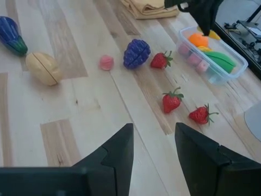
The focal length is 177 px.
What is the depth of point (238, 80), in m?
0.483
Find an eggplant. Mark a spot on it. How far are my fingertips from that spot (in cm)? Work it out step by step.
Where the fingertips would meet: pixel (154, 129), depth ~ 10.9 cm
Eggplant: pixel (8, 33), depth ~ 28.1 cm
Ahead = object depth - fingertip depth = 28.1 - 10.9 = 17.2 cm
Right of the fingertips ~ -21.8 cm
Down from the fingertips ~ -12.4 cm
Straight-line distance = sqrt(ahead**2 + right**2 + down**2) = sqrt(17.2**2 + (-21.8)**2 + (-12.4)**2) = 30.4 cm
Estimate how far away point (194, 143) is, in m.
0.077
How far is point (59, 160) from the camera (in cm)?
22.3
